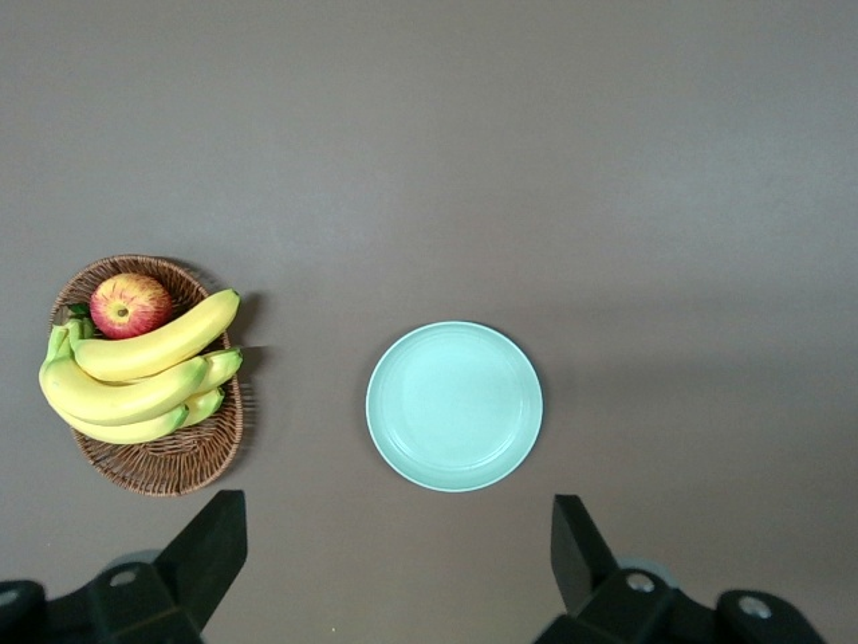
The round mint-green plate @ (453, 395): how wide?
[a] 0.20 m
[b] 0.10 m
Answer:
a
Let me check the distance from the brown wicker basket @ (170, 466) to the round mint-green plate @ (453, 395).
[a] 0.08 m
[b] 0.35 m
[c] 0.74 m
[d] 0.16 m
Answer:
b
